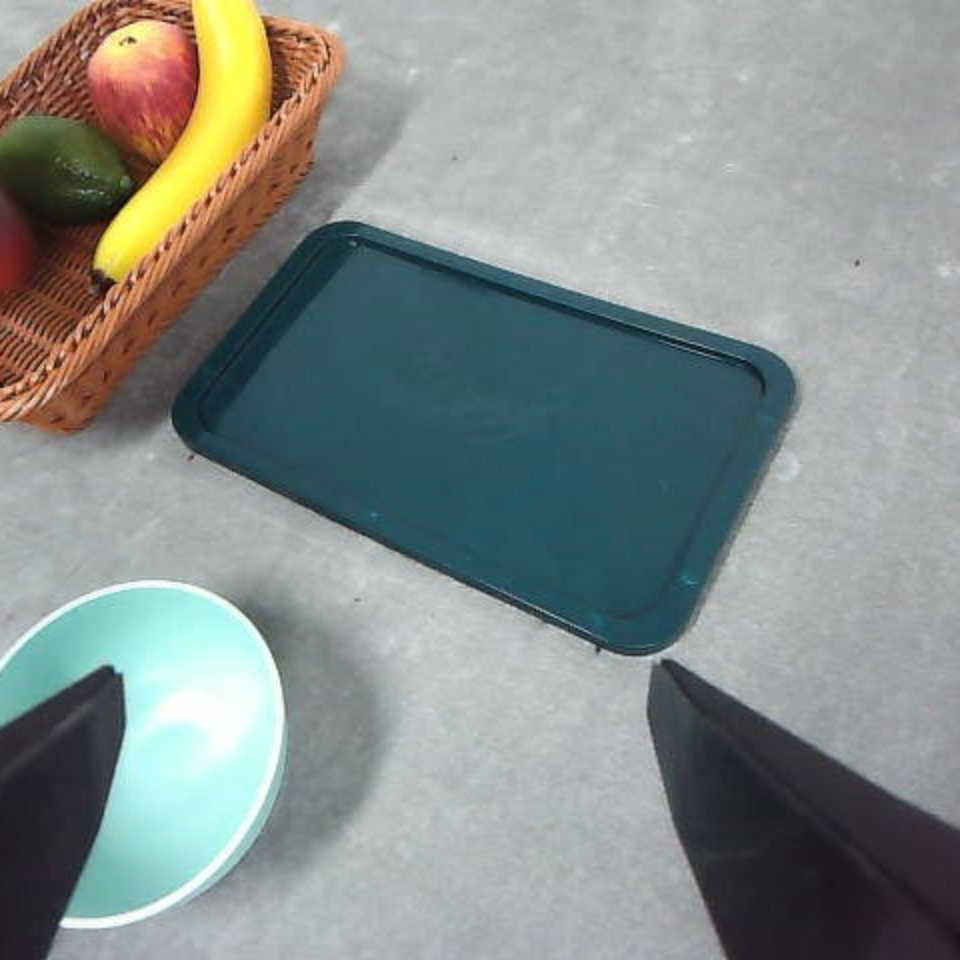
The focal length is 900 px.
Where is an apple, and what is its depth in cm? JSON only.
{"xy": [141, 85], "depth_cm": 49.9}
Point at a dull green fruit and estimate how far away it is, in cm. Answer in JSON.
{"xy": [59, 171], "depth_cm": 49.4}
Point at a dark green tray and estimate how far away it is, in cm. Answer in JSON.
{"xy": [489, 429], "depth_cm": 42.2}
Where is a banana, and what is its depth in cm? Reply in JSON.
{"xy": [187, 141], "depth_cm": 48.4}
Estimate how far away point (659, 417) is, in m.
0.410
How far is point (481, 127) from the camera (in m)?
0.539
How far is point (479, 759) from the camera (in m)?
0.347
